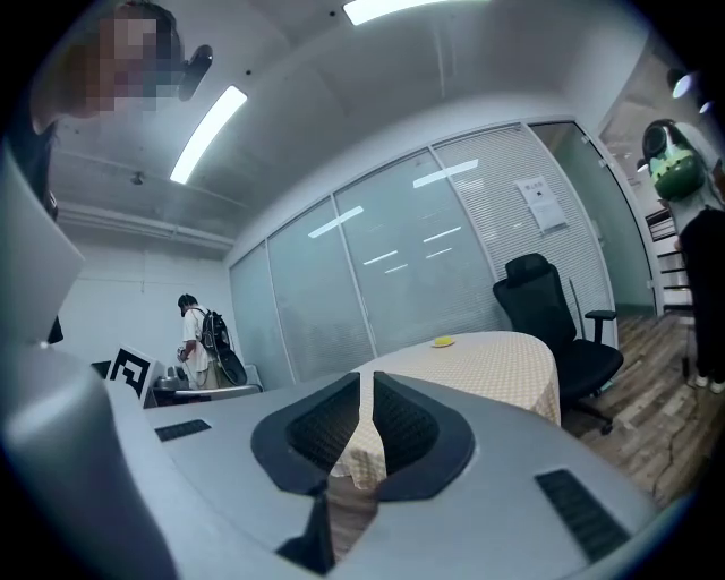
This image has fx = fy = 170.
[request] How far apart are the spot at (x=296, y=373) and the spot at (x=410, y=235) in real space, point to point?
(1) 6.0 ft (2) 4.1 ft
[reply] 1
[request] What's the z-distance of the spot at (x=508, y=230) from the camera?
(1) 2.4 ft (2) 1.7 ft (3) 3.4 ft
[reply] 3
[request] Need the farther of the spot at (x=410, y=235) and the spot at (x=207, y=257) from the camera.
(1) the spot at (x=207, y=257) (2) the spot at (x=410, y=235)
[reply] 1
